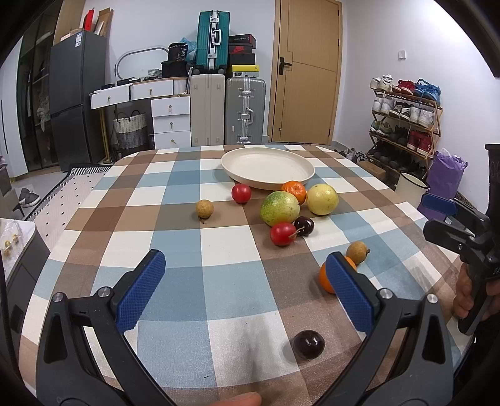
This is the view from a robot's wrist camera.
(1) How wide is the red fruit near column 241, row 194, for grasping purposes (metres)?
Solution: about 0.031 m
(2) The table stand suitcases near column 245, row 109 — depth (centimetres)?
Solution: about 153.9 cm
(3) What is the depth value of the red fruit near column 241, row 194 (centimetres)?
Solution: about 29.1 cm
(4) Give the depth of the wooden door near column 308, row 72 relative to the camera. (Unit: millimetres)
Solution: about 1870 mm
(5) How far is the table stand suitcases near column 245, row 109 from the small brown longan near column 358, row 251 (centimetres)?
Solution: about 157.6 cm
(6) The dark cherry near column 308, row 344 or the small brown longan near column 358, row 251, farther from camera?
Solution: the small brown longan
